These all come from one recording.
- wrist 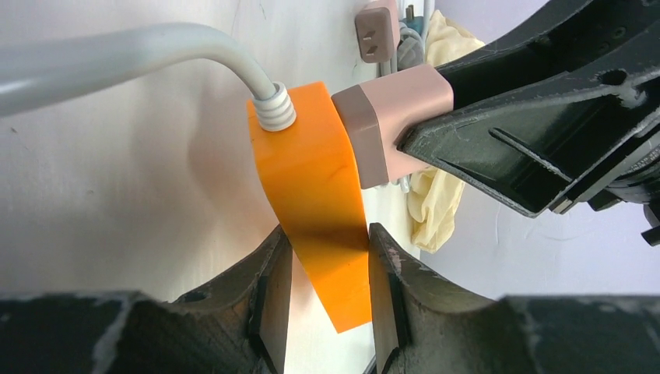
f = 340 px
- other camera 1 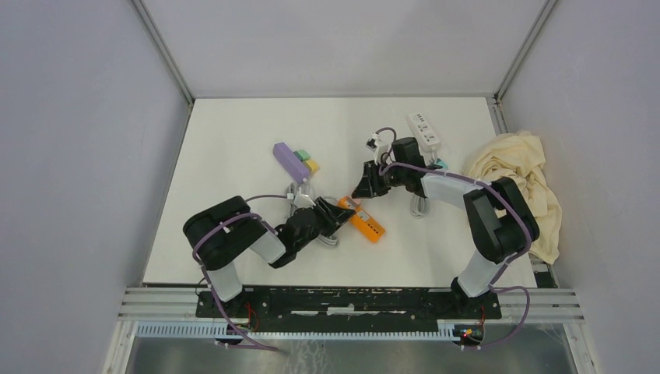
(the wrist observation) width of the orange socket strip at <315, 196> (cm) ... 3
